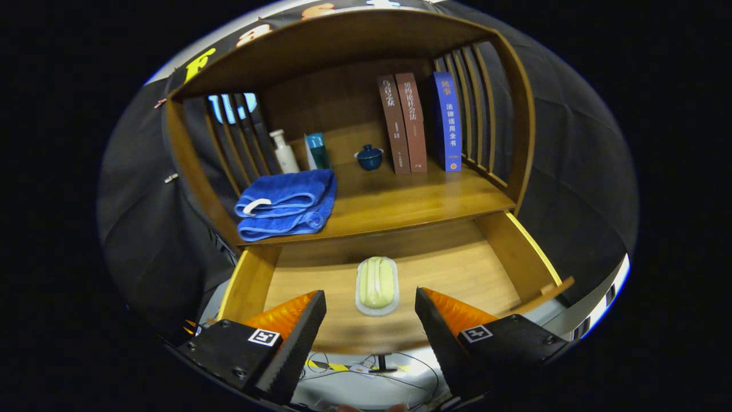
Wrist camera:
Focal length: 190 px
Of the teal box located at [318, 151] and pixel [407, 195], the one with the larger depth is the teal box located at [318, 151].
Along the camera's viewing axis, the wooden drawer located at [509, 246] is 26.7 centimetres out.
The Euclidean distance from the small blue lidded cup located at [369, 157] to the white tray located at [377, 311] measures 38.3 centimetres.
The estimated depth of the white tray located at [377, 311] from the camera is 26.7 centimetres.
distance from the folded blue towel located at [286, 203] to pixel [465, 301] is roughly 36.0 centimetres
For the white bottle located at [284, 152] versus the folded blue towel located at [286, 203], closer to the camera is the folded blue towel.
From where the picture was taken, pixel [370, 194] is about 37.1 centimetres away.
